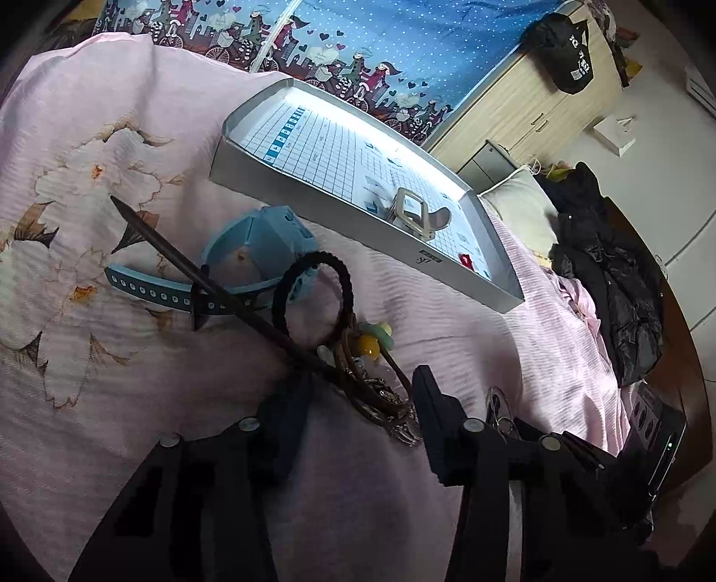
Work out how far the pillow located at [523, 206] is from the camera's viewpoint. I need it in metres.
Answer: Approximately 0.777 metres.
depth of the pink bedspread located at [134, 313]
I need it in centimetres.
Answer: Looks like 9.0 centimetres.
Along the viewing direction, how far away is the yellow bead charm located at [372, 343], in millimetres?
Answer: I'd estimate 154 millimetres.
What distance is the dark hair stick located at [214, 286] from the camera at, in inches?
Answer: About 3.9 inches.
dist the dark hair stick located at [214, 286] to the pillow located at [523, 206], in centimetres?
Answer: Roughly 97.2 centimetres.
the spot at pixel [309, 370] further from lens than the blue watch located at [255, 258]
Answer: No.
